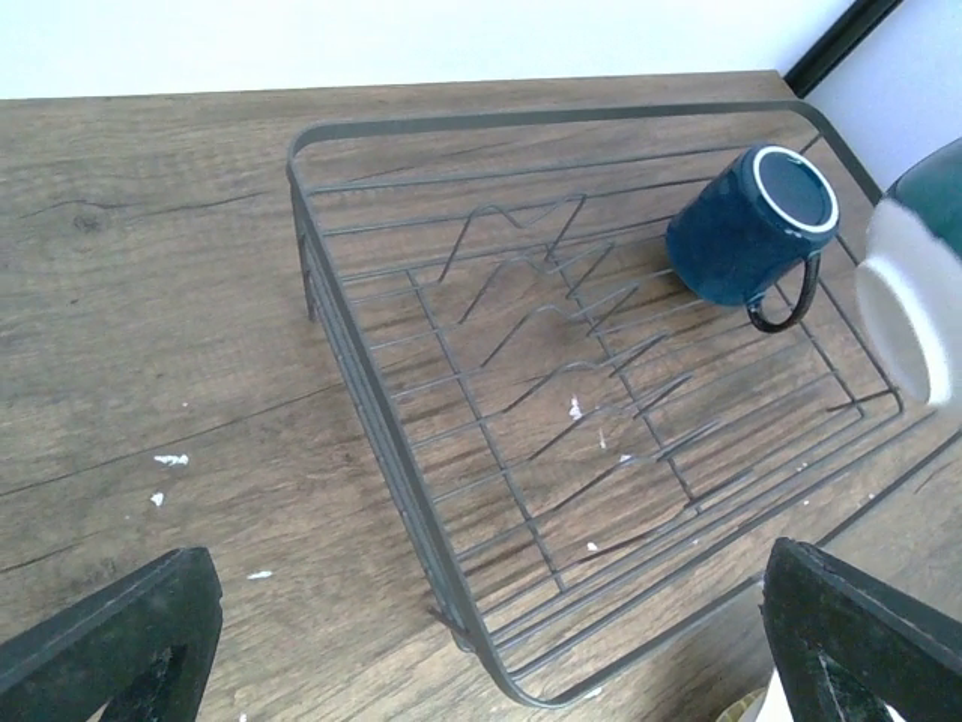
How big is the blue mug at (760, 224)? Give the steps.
True span ≈ 11.3 cm
Endpoints: (718, 303), (799, 155)
Span in the image = √((799 - 718)² + (303 - 155)²) = 169 px
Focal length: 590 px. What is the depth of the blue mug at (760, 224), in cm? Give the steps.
Distance = focal length · true span / span in the image = 590 · 11.3 / 169 = 39.4 cm
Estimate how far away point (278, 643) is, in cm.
26.8
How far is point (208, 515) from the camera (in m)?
0.28
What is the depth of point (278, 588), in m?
0.28
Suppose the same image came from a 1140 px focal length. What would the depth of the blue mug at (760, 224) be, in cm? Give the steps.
Distance = focal length · true span / span in the image = 1140 · 11.3 / 169 = 76.2 cm
